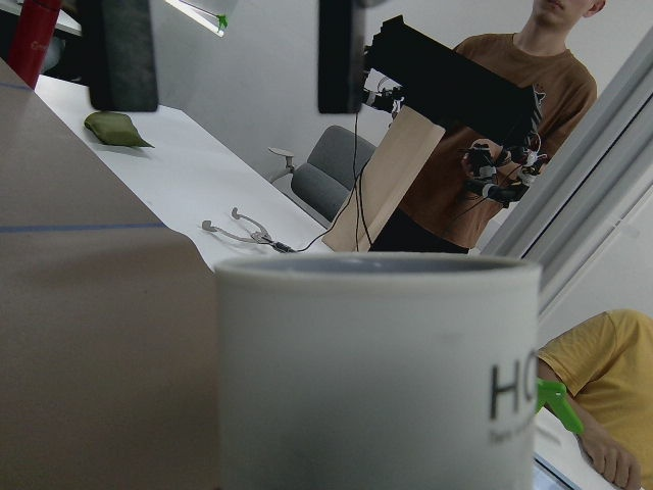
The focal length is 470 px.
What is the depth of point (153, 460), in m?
0.352
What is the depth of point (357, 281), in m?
0.114
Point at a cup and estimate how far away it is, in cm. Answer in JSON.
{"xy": [378, 370], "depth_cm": 11.5}
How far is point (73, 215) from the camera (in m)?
0.566
